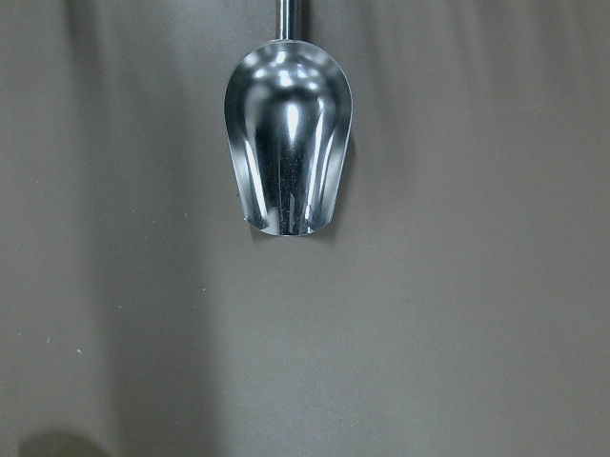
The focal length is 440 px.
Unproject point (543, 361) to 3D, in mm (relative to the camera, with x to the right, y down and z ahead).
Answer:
(200, 113, 370)

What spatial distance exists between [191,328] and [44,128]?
0.205 m

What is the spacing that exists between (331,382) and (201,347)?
111mm

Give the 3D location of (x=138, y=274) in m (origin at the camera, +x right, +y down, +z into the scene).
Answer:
(-0.138, 0.039, 0.362)

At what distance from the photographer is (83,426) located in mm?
360

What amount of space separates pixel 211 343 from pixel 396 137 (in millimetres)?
230

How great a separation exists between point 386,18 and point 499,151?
147 millimetres

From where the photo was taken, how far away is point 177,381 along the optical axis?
36.2 centimetres

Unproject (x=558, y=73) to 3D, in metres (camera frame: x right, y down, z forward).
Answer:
(0.213, -0.130, 0.372)

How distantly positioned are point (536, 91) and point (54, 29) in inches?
15.94

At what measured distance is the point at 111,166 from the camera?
0.363m

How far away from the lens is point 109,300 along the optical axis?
1.186ft

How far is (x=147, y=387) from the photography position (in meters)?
0.362

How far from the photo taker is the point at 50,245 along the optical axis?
0.361 metres

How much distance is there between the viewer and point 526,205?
0.370 metres

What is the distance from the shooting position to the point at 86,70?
0.363 metres

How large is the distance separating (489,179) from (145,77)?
11.75 inches

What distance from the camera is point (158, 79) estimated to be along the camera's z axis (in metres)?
0.364
